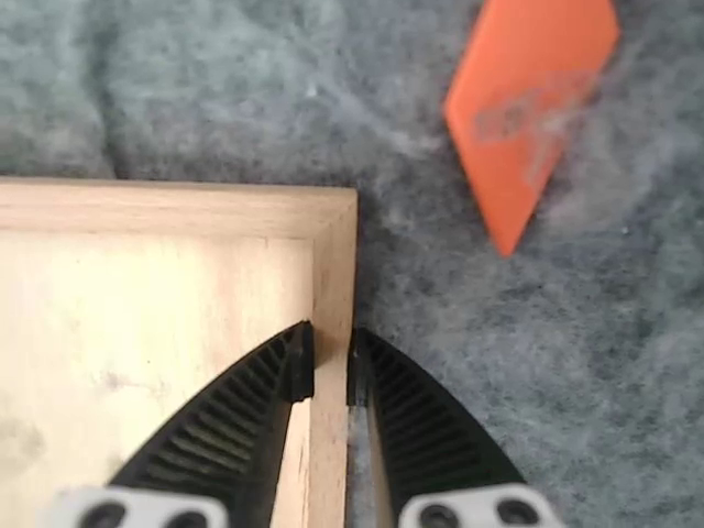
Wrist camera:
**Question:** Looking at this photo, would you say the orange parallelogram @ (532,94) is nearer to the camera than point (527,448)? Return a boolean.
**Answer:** true

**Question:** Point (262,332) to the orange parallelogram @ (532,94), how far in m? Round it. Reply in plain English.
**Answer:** Just about 0.08 meters.

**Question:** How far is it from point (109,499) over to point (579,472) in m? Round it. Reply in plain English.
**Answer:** Just about 0.12 meters.

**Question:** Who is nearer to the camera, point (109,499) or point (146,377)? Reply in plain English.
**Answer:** Should be point (109,499).

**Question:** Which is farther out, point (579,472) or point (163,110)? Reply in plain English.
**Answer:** Point (579,472) sits farther back.

